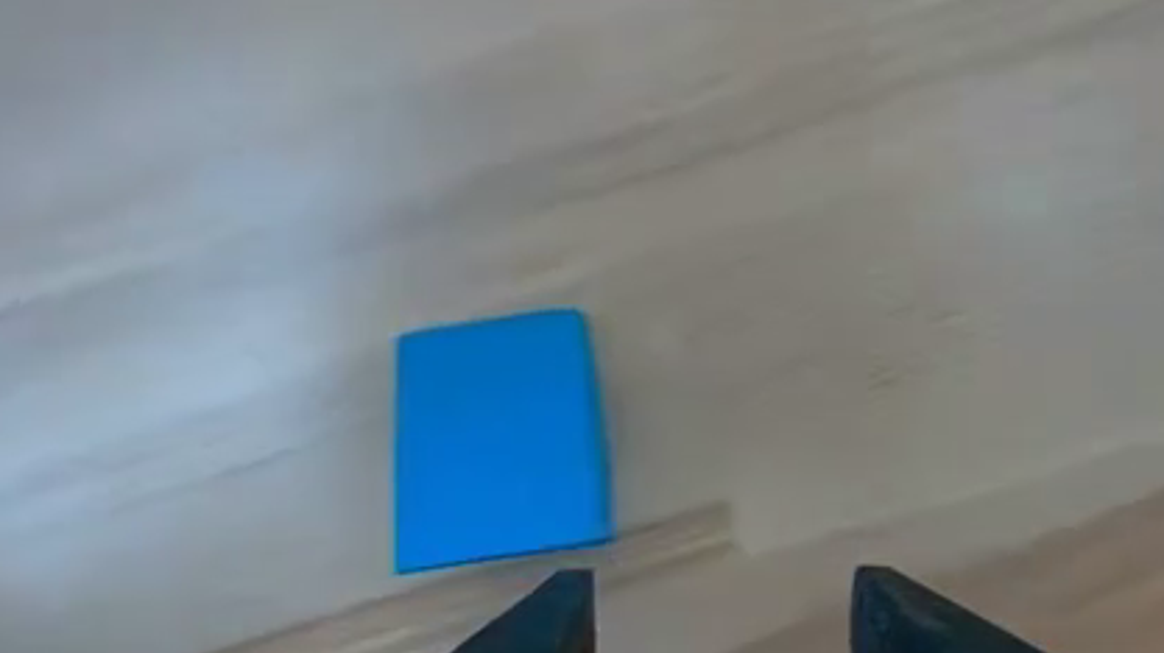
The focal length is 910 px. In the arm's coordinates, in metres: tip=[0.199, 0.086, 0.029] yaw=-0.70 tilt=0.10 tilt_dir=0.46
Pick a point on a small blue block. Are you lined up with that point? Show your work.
Small blue block: at (498, 392)
Going straight down, the gripper lands at: (700, 500)
Error right in the picture ≈ -0.032 m
Error up in the picture ≈ 0.021 m
Picture right, in the arm's axes = (cos(yaw), sin(yaw)) = (cos(-0.70), sin(-0.70)) = (0.765, -0.644)
Picture up, in the arm's axes = (-sin(yaw), cos(yaw)) = (0.644, 0.765)
Move = error right · picture right + error up · picture up = -0.032 · (0.765, -0.644) + 0.021 · (0.644, 0.765) = (-0.011, 0.037) m
New position = tip + move = (0.199, 0.086) + (-0.011, 0.037) = (0.188, 0.123) m
Distance to move = √((-0.011)² + 0.037²) = 0.039 m
Lined up (within 0.02 m)? 0.039 ≥ 0.02, so no
